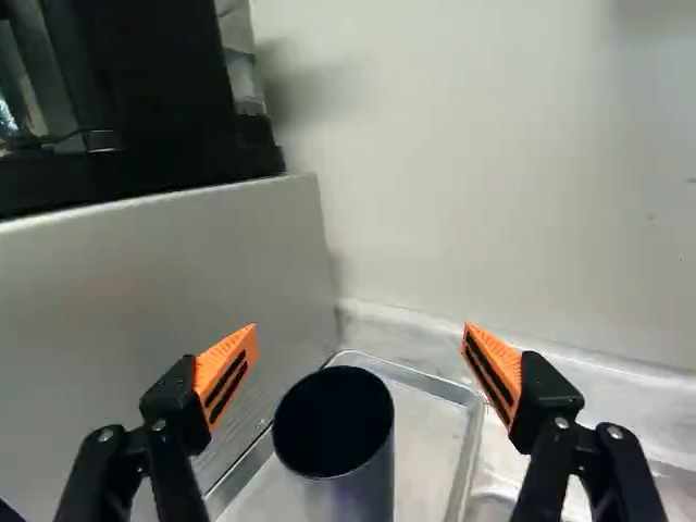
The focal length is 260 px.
the metal tray near [423, 430] camera depth:
13 in
camera-to-dark cup near [353, 485] distance:
6 in
the spot at pixel [225, 46] camera range:
11 in
camera-nearest of the spot at pixel [261, 161] and the spot at pixel [171, 271]:
The spot at pixel [171, 271]
real distance the dark cup near [353, 485] to the metal tray near [423, 430]:
9 in
